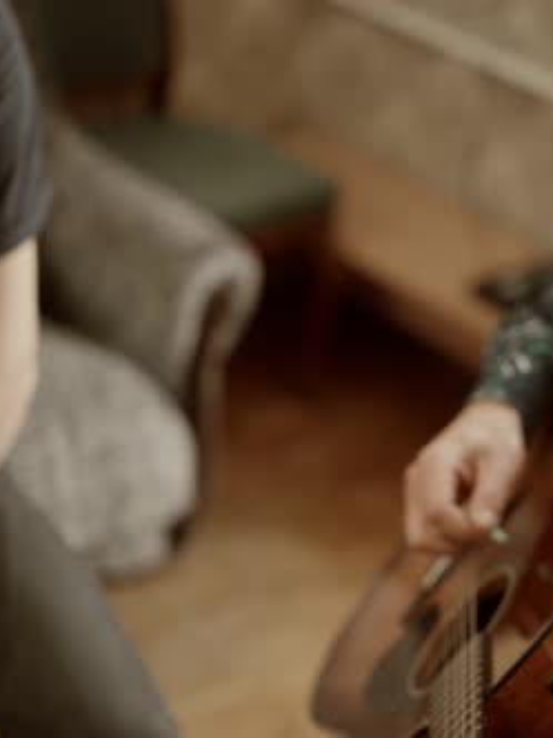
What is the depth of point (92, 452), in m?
2.195
